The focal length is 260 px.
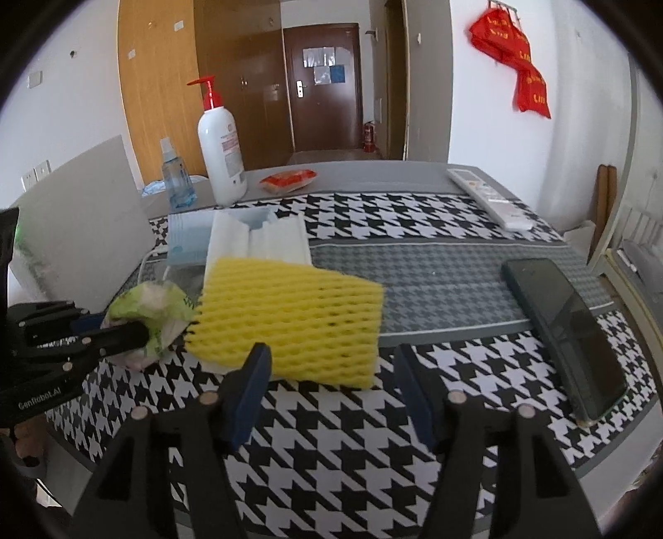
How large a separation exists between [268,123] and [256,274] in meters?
2.610

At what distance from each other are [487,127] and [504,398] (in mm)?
1373

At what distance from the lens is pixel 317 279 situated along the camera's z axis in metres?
0.154

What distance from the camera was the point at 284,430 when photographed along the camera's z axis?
4.71 inches

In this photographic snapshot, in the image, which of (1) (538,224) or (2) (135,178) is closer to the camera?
(1) (538,224)

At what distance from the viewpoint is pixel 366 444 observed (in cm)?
11.1

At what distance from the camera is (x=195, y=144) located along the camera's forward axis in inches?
44.76

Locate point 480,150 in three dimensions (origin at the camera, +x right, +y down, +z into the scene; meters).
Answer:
(0.779, -0.688, 1.032)

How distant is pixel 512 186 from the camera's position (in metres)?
1.140

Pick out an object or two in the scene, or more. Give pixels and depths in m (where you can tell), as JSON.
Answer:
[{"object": "remote", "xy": [489, 195], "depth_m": 0.282}, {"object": "pack", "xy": [149, 307], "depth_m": 0.125}, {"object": "orange packet", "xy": [288, 180], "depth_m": 0.333}, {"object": "dark phone", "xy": [568, 332]}, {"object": "foam net", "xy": [290, 311]}, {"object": "white pump bottle", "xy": [222, 154], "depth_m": 0.290}]

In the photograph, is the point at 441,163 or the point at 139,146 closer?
the point at 441,163

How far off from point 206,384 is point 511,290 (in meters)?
0.247

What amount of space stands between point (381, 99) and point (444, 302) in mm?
3091

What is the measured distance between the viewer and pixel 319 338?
0.451ft

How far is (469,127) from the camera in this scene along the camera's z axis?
3.136 ft

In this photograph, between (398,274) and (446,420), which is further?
(398,274)

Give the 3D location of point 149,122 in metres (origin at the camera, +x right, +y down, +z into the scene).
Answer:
(-1.084, -0.951, 0.990)

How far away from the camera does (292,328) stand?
140 mm
